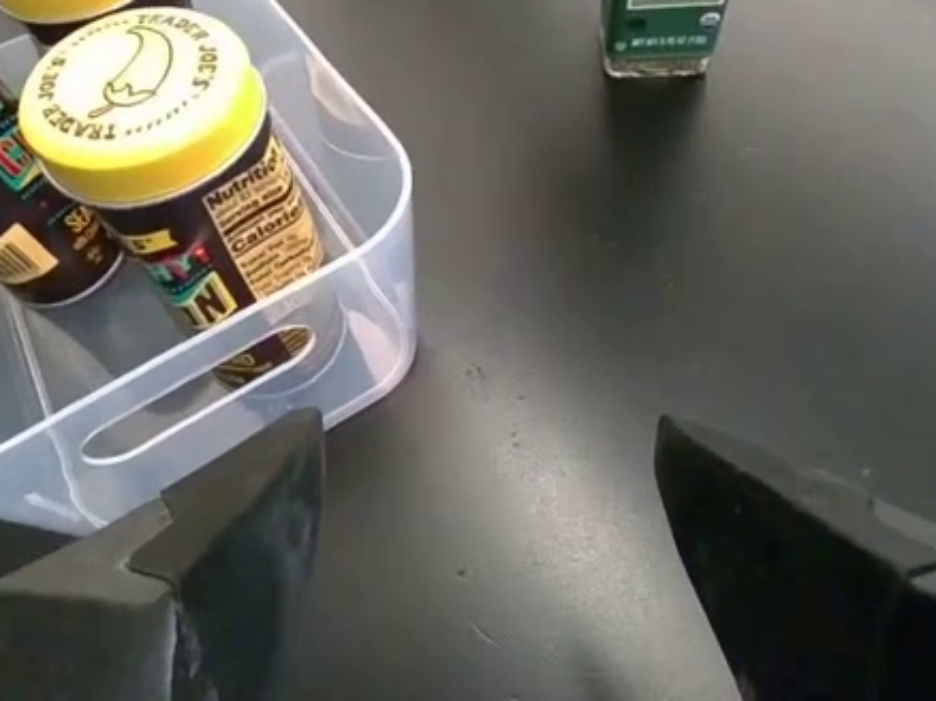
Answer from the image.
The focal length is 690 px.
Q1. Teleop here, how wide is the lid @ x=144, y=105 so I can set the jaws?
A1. About 4.7 centimeters across.

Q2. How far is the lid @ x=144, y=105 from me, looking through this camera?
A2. It's roughly 13.9 centimeters from the lens.

